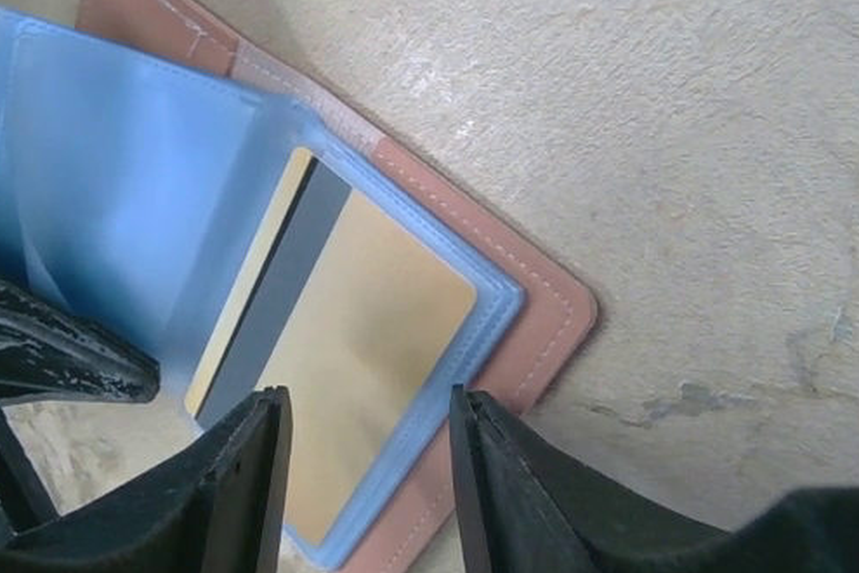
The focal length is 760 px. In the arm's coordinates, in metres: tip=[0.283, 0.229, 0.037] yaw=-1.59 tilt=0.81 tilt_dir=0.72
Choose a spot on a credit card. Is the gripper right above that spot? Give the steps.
Credit card: at (367, 311)
Going straight down, the gripper lands at: (427, 391)
Gap right in the picture ≈ -0.014 m
Gap up in the picture ≈ 0.016 m
Picture right, in the arm's axes = (cos(yaw), sin(yaw)) = (cos(-1.59), sin(-1.59)) = (-0.019, -1.000)
Picture up, in the arm's axes = (-sin(yaw), cos(yaw)) = (1.000, -0.019)
Move = gap right × picture right + gap up × picture up = -0.014 × (-0.019, -1.000) + 0.016 × (1.000, -0.019) = (0.016, 0.014) m
Goal = tip + move = (0.283, 0.229) + (0.016, 0.014) = (0.299, 0.243) m
Distance to move = √(0.016² + 0.014²) = 0.021 m
Lined up (within 0.02 m)? 0.021 ≥ 0.02, so no
